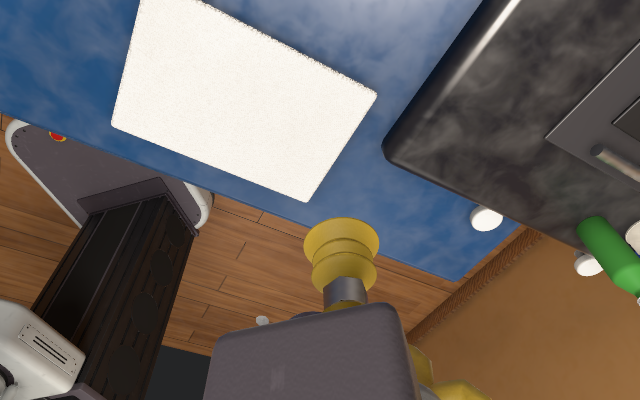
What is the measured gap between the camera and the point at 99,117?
1.579 feet

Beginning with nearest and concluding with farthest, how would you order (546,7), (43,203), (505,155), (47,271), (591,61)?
(546,7) → (591,61) → (505,155) → (43,203) → (47,271)

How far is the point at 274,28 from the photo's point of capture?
423 mm

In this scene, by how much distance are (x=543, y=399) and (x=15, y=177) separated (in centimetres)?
220.1

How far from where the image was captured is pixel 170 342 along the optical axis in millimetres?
2359

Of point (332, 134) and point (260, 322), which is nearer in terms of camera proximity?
point (260, 322)

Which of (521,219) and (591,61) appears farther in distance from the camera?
(521,219)

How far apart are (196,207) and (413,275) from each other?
1.15m

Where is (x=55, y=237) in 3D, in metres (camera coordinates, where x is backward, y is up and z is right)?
(-1.822, -0.167, -1.179)

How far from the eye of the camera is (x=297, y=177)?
0.53 meters

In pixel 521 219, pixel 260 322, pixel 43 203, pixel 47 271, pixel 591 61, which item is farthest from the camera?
pixel 47 271

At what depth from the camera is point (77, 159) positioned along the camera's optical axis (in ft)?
4.19

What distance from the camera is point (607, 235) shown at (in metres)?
0.53

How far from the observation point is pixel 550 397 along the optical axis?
1501 mm

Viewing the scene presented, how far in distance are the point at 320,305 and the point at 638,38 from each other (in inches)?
76.17

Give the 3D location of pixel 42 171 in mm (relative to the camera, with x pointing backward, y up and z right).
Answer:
(-1301, 91, -884)

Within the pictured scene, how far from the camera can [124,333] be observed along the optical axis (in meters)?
1.01

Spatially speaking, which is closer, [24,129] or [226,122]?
[226,122]

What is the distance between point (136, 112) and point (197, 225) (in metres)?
1.04

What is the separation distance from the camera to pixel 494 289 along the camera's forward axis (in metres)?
1.92

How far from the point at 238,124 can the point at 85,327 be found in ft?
2.59

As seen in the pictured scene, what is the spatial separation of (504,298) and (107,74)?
1.86 meters

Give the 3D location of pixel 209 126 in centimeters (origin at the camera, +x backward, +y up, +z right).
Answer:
(-47.9, 8.6, -12.9)
